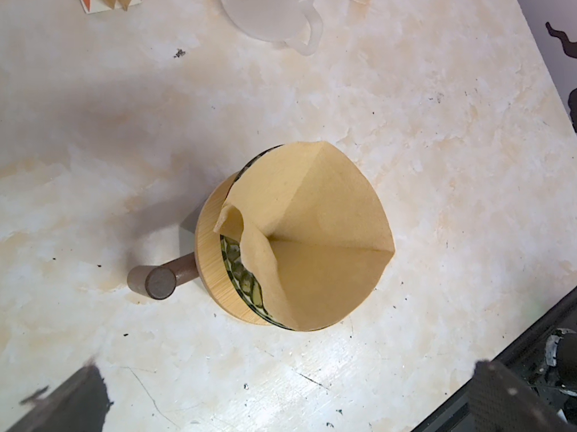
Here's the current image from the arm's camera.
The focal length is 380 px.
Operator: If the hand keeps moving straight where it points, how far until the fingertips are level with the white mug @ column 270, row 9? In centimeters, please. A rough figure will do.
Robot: about 34 cm
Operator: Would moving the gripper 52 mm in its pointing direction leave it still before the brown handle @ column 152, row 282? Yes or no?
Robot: yes
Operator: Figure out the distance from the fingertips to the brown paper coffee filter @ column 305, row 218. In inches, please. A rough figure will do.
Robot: about 6 in
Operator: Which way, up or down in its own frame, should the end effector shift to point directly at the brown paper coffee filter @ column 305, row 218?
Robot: down
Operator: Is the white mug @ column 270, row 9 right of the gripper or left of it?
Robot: left
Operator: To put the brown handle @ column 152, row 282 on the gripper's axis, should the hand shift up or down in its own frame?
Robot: down
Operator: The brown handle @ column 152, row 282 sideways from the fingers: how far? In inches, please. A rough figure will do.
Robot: 3 in to the left
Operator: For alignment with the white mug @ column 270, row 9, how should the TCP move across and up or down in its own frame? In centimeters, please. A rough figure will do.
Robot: 1 cm to the left; 5 cm up
